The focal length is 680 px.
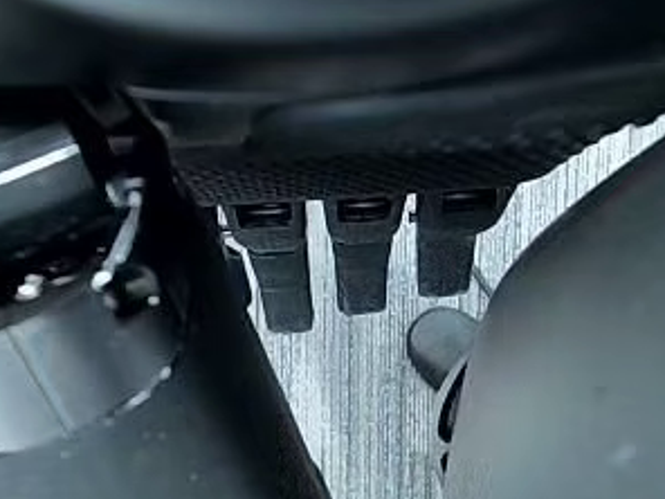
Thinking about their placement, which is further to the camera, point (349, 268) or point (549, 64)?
point (349, 268)

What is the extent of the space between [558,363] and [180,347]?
42 mm

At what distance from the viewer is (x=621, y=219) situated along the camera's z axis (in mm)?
79

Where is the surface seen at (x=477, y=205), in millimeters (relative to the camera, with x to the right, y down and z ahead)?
(20, -6, 99)

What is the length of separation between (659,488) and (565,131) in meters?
0.035

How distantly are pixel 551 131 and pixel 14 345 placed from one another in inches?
2.11

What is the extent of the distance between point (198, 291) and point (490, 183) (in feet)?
0.129

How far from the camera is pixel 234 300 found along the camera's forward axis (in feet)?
0.230

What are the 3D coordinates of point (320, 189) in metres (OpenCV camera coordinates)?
(-0.002, -0.007, 0.080)

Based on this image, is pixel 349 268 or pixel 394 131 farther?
pixel 349 268

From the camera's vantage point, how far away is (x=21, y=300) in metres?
0.057

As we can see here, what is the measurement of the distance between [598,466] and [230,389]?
38mm

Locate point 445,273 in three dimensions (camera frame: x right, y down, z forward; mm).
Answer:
(22, 5, 137)

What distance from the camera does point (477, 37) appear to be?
0.181 feet

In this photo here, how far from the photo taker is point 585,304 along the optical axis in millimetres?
76

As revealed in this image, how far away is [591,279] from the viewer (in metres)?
0.078

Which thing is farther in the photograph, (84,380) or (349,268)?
(349,268)

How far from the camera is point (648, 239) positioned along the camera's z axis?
74 millimetres

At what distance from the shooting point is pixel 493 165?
78 mm

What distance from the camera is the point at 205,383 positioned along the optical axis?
6.4 cm

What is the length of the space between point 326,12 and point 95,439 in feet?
0.134
